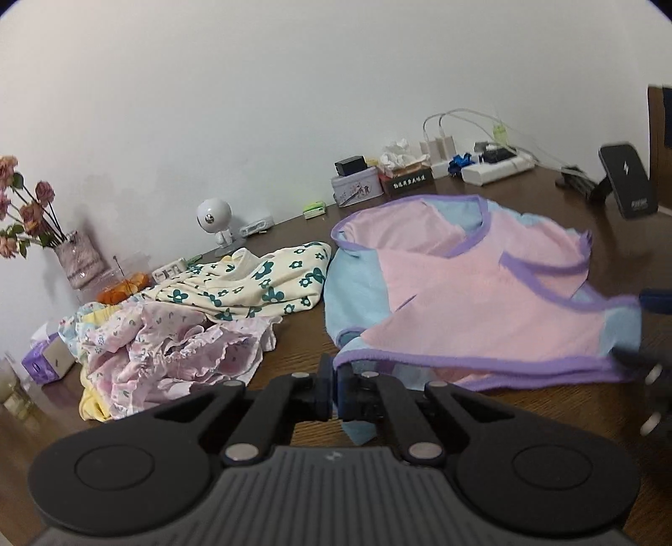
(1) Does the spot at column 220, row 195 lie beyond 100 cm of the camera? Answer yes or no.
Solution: No
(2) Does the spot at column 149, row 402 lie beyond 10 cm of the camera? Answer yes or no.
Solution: Yes
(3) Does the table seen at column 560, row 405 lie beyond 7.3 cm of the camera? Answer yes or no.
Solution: Yes
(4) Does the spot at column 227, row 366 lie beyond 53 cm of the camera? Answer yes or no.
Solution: No
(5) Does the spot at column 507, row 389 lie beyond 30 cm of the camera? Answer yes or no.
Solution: No
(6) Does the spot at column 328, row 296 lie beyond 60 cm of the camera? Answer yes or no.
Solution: No
